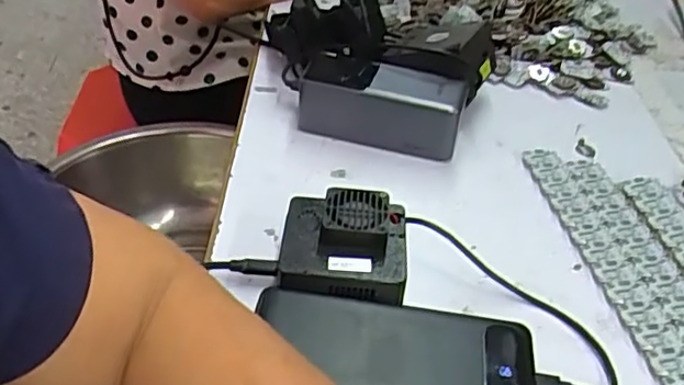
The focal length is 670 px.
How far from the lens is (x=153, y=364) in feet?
0.831

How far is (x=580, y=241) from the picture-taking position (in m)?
0.478

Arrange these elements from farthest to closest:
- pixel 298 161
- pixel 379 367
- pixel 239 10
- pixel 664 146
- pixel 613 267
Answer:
pixel 239 10 > pixel 664 146 > pixel 298 161 > pixel 613 267 > pixel 379 367

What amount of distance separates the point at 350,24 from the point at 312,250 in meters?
0.264

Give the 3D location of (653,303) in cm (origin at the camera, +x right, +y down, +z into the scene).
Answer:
(20.2, 7.2, 43.2)

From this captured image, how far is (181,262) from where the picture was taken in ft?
0.931

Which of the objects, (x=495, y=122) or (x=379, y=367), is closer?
(x=379, y=367)

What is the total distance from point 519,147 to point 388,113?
126 mm

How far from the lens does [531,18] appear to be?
75.7 centimetres

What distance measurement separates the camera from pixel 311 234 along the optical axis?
0.420 metres

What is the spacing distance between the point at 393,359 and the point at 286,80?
322 mm

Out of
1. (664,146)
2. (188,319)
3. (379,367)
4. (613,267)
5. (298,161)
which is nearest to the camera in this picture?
(188,319)

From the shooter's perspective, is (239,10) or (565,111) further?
(239,10)

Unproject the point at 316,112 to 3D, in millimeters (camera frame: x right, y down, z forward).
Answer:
(-21, -65, 543)

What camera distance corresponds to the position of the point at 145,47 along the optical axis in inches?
34.17

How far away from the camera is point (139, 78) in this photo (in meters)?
0.898

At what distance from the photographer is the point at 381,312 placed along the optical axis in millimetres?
384

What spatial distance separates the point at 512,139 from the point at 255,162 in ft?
0.728

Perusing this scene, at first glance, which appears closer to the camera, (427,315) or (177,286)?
(177,286)

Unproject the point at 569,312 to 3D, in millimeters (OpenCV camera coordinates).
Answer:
(146, 77, 427)

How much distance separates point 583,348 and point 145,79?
0.687 meters

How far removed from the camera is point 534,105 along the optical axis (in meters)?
0.634

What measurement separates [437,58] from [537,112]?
127 millimetres
